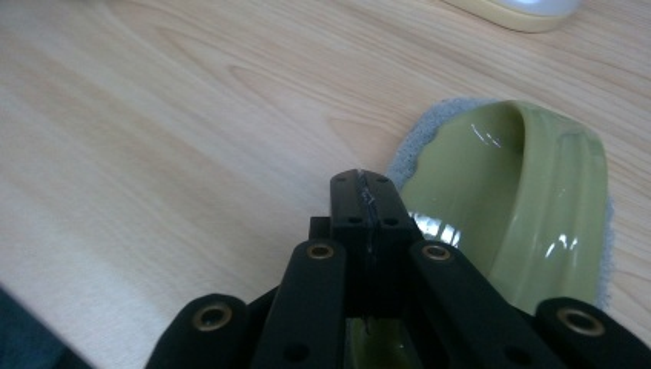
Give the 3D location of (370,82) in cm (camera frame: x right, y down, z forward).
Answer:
(2.3, -5.2, 17.1)

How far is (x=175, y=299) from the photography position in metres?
0.12

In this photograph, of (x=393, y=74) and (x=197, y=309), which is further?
(x=393, y=74)

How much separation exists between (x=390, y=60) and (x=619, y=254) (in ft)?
0.44

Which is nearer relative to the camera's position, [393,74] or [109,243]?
[109,243]

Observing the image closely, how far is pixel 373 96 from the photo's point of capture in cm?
16.6

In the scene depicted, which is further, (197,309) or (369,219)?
(369,219)

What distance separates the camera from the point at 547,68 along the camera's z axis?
18.4 cm

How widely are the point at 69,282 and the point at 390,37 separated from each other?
0.613 feet

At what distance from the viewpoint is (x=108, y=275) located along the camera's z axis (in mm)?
118

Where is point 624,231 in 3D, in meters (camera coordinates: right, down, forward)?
(0.126, 0.020, 0.140)

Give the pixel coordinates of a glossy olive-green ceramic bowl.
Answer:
(498,208)

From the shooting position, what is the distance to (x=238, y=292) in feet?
0.39

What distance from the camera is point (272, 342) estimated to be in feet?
0.16

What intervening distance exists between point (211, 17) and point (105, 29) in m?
0.06

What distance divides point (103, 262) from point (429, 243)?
11.4 cm

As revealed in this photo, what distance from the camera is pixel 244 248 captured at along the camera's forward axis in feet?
0.41

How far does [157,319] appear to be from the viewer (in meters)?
0.11
